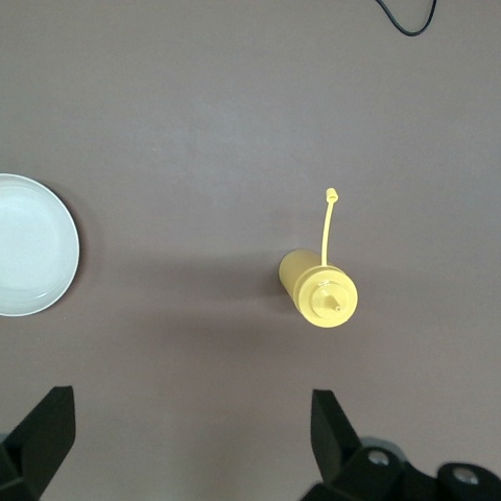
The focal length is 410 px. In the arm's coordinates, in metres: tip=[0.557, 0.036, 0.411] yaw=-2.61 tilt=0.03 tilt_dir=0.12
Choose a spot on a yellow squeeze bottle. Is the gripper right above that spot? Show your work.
Yellow squeeze bottle: pixel (323, 292)
Where the gripper would land: (219, 263)
Offset right in the picture ≈ 0.108 m
Offset up in the picture ≈ -0.008 m
Picture right, in the arm's axes = (cos(yaw), sin(yaw)) = (cos(-2.61), sin(-2.61)) = (-0.862, -0.507)
Picture up, in the arm's axes = (-sin(yaw), cos(yaw)) = (0.507, -0.862)
Move = offset right × picture right + offset up × picture up = 0.108 × (-0.862, -0.507) + (-0.008) × (0.507, -0.862) = (-0.097, -0.048) m
Target = tip + move = (0.557, 0.036) + (-0.097, -0.048) = (0.460, -0.012) m
Length of the move = √((-0.097)² + (-0.048)²) = 0.108 m
Lined up (within 0.02 m)? 0.108 ≥ 0.02, so no
